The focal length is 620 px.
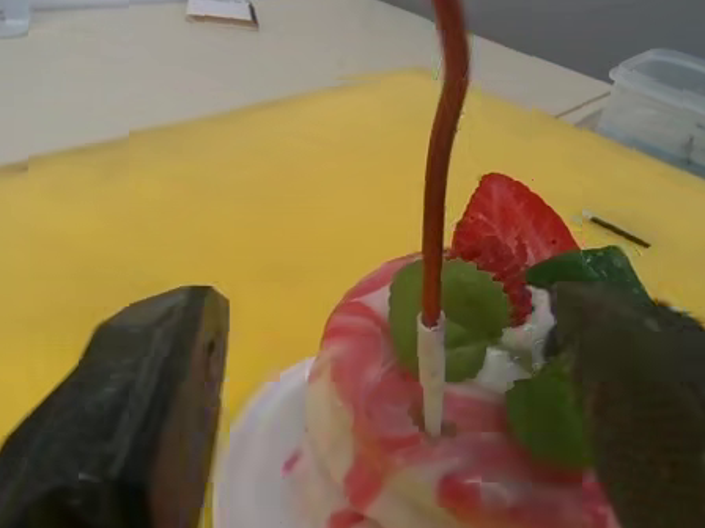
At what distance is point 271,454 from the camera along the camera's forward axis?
170mm

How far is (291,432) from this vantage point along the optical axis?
0.174 metres

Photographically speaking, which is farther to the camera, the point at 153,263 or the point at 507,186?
the point at 153,263

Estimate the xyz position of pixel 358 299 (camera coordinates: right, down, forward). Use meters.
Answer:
(0.001, 0.008, 0.147)

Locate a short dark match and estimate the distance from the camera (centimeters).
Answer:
[612, 228], 37.2 centimeters

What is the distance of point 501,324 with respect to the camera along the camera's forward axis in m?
0.121

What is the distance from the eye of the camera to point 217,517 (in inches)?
6.35

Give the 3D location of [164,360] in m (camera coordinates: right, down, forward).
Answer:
(-0.021, 0.011, 0.069)

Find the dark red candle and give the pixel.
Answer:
(438, 115)

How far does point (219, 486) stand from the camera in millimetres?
167

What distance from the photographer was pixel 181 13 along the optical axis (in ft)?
2.100

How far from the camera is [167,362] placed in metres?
0.068

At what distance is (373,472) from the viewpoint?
13.4cm

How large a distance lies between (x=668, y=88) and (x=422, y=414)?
0.460 metres

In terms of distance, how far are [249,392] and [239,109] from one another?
269 millimetres

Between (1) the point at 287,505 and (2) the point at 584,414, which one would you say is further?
(1) the point at 287,505

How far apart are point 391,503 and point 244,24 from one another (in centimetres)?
60.1

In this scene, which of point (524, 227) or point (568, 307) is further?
point (524, 227)

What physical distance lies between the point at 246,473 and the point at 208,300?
0.329 feet
